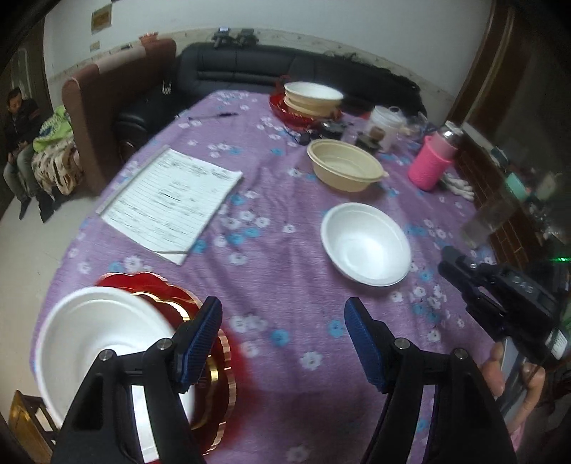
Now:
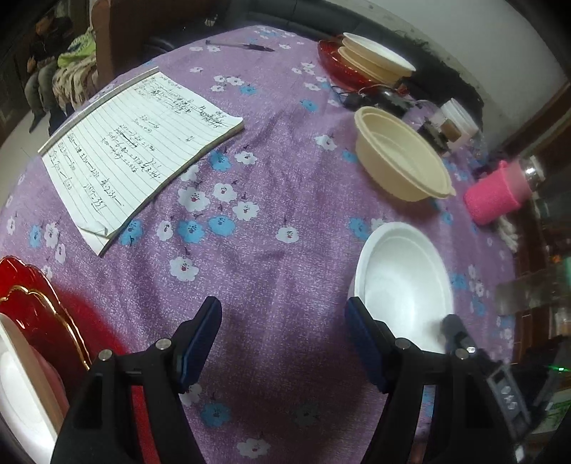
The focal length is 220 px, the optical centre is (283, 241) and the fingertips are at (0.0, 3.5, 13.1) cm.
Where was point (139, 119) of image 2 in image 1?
[173, 183]
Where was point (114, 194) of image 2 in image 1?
[178, 229]
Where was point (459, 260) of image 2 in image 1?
[411, 216]
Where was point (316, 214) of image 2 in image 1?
[301, 215]
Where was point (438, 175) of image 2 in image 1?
[374, 167]
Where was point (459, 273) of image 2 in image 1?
[414, 225]
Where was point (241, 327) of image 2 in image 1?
[280, 280]
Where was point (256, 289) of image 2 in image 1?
[281, 258]
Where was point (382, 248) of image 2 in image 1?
[339, 220]
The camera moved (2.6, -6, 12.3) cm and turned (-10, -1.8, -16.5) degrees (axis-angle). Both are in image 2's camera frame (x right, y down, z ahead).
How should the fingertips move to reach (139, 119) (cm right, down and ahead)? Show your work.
Same point in image 1: (173, 183)
Lens distortion: too large to triangulate
Estimated depth: about 16.6 cm
Right of the camera: about -15.0 cm
Down from the camera: about -12.7 cm
Offset = (right, down, depth) - fingertips = (-15.0, -12.7, 16.6) - (0.0, 3.5, 13.1) = (-15.0, -16.2, 3.5) cm
If I closed now, would that point be between the fingertips? no
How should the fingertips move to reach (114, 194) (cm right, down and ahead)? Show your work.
Same point in image 1: (178, 229)
Lens distortion: too large to triangulate
Estimated depth: about 13.9 cm
Right of the camera: about -14.0 cm
Down from the camera: about -3.9 cm
Offset = (right, down, depth) - fingertips = (-14.0, -3.9, 13.9) - (0.0, 3.5, 13.1) = (-14.0, -7.4, 0.8) cm
If I closed now, would that point be between the fingertips? no
